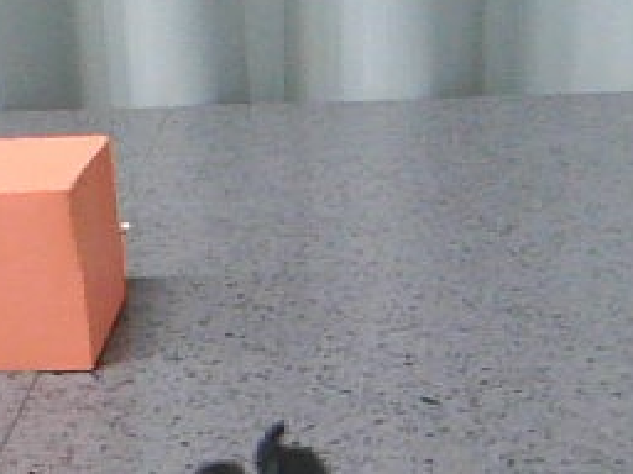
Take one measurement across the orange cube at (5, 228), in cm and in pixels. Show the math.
Physical span ≈ 8.1 cm
Edge pixels: (2, 139), (11, 371)
Span in pixels = √((11 − 2)² + (371 − 139)²) = 232 px
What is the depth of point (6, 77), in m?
0.722
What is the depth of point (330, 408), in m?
0.361
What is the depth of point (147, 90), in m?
0.719
